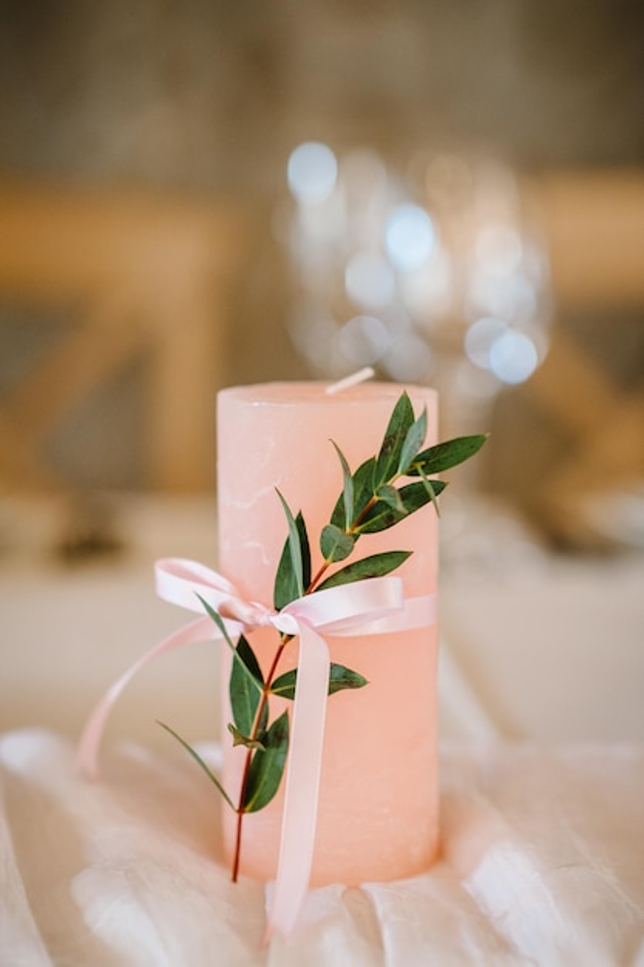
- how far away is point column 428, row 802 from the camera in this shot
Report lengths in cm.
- 55cm
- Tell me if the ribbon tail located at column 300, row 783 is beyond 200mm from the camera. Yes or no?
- Yes
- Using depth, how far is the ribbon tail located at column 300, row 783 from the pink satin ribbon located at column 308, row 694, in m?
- 0.03m
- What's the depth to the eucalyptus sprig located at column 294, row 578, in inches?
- 20in
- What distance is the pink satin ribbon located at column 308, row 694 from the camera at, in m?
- 0.49m
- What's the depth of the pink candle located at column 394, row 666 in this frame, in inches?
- 21in
